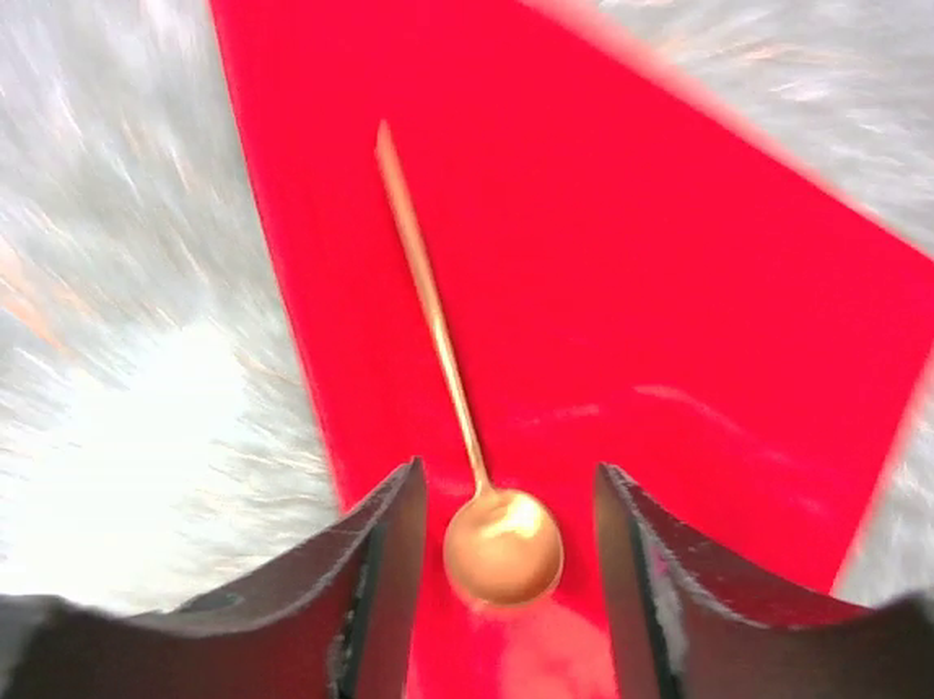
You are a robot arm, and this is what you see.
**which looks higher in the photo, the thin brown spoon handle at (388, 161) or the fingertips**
the thin brown spoon handle at (388, 161)

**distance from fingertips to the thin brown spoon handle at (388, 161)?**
approximately 180 mm

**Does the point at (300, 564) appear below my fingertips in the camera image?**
yes

